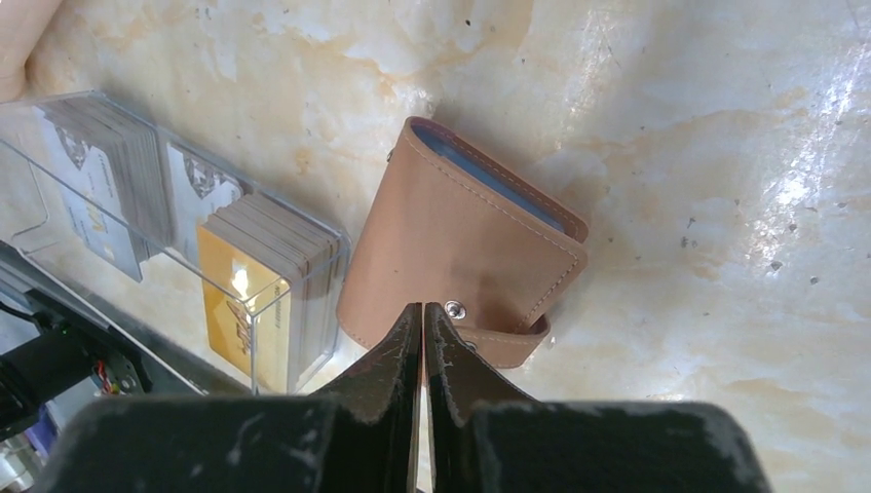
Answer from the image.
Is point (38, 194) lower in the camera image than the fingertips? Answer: No
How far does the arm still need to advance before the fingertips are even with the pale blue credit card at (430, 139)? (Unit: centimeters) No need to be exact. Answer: 5 centimeters
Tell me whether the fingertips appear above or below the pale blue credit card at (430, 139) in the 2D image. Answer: Below
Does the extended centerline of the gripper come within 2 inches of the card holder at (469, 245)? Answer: Yes
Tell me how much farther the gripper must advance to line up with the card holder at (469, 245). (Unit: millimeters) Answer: 19 millimeters
